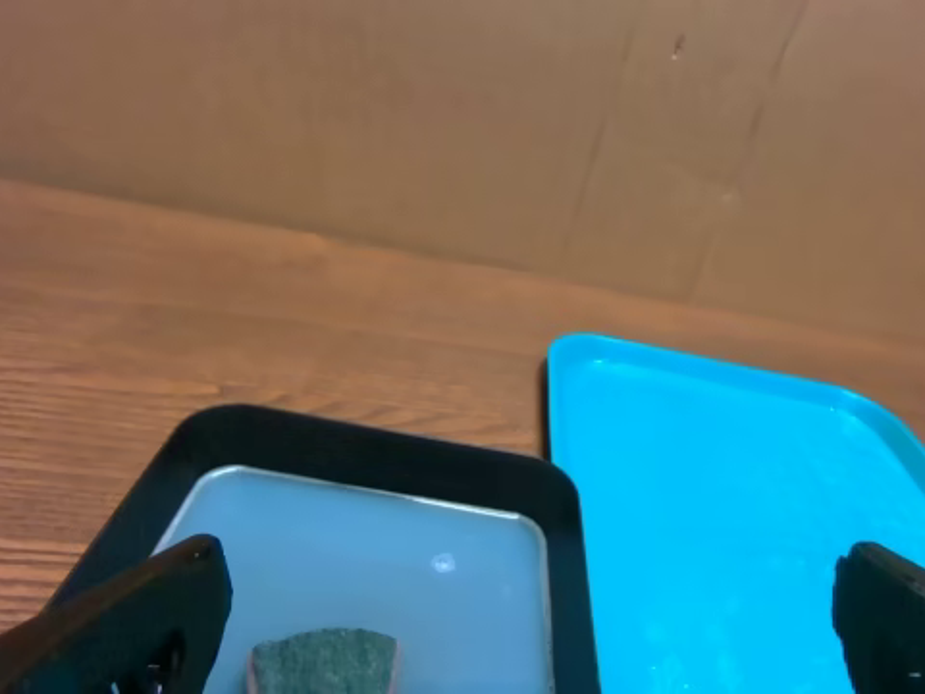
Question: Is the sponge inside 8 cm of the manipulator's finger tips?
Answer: no

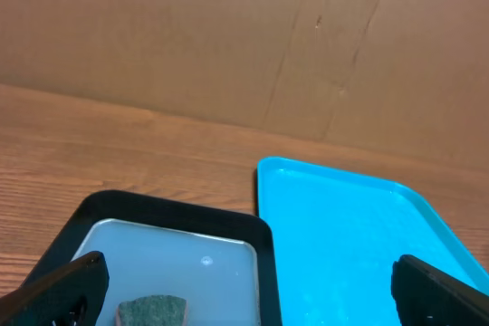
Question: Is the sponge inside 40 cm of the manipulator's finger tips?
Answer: yes

